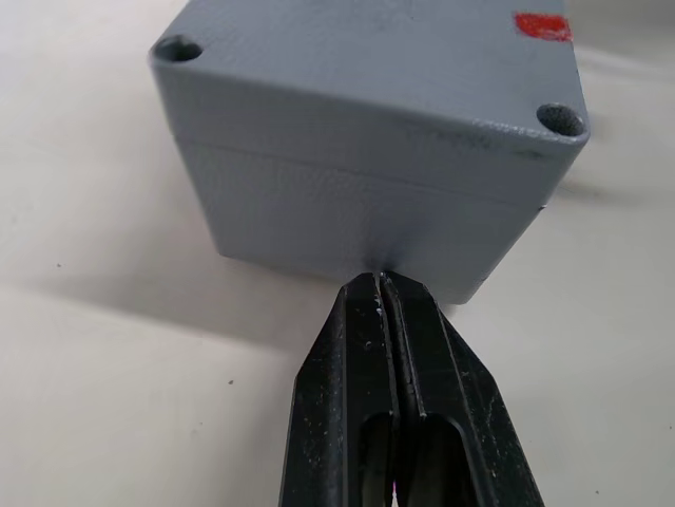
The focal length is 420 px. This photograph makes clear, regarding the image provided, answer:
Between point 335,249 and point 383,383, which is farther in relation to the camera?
point 335,249

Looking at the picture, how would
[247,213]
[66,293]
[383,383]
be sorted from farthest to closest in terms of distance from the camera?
1. [66,293]
2. [247,213]
3. [383,383]

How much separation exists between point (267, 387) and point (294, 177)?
0.051 metres

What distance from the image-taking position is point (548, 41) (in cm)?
7.6

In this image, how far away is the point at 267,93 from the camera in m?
0.064

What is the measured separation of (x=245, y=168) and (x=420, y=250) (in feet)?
0.129

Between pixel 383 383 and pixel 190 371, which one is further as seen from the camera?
pixel 190 371

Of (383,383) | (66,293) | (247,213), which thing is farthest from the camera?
(66,293)

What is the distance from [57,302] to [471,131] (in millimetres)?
109

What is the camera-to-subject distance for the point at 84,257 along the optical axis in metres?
0.112

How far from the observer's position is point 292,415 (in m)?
0.058

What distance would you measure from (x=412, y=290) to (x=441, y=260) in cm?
1.3

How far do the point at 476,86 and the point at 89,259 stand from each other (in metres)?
0.106

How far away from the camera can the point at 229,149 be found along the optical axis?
0.074m

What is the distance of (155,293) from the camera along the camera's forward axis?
4.30 inches

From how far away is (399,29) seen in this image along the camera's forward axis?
0.074 meters

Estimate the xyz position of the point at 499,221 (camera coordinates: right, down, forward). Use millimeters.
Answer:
(29, -6, 76)

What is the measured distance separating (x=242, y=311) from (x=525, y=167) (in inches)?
2.94

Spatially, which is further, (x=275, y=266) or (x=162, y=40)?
(x=275, y=266)

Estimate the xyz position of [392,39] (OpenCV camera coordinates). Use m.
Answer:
(0.009, -0.038, 0.071)

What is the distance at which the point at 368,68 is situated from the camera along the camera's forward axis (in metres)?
0.066

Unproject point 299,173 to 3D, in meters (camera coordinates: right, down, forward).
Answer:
(-0.007, -0.014, 0.074)

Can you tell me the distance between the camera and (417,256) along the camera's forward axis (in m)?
0.089
